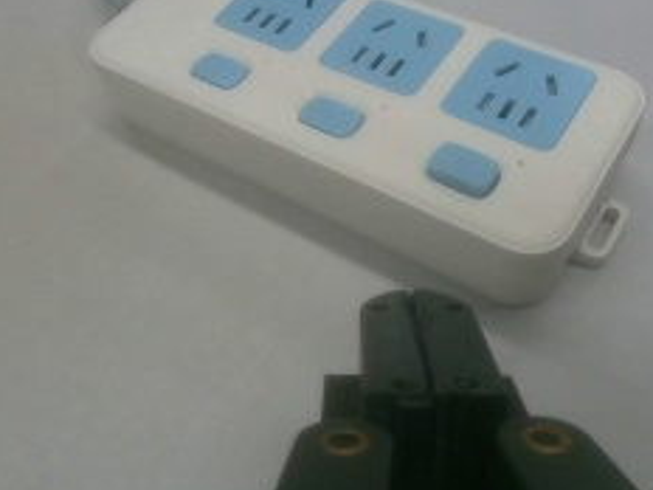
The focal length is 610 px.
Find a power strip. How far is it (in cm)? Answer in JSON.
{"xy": [437, 130], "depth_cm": 16.8}
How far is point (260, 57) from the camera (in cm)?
18.9
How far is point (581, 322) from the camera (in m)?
0.169
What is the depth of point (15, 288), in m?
0.191
